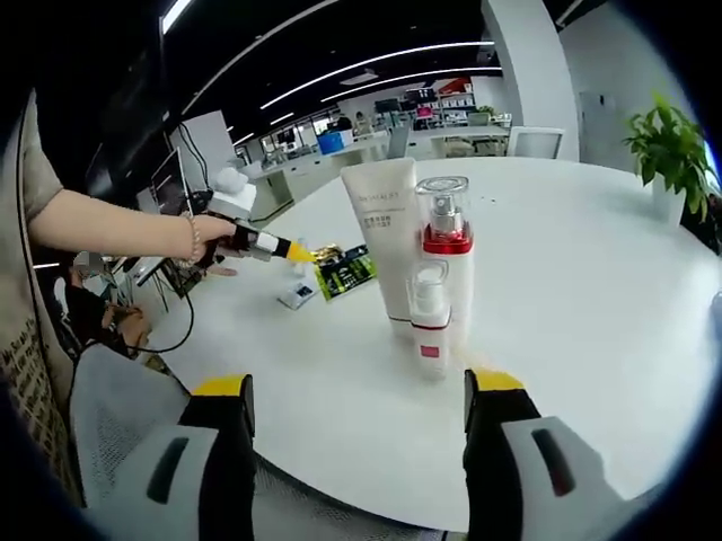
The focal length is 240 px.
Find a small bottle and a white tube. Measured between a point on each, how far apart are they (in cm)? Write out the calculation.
Small bottle: pixel (430, 307), depth ≈ 15.2 cm
White tube: pixel (379, 186), depth ≈ 17.0 cm
Gap in the image plane ≈ 9.3 cm
Depth gap = 17.0 - 15.2 = 1.8 cm
Total distance = sqrt(gap in the image plane^2 + depth gap^2) = sqrt(9.3^2 + 1.8^2) = 9.5 cm
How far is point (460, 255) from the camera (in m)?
0.16
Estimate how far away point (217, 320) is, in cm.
38.6
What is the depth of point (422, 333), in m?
0.17
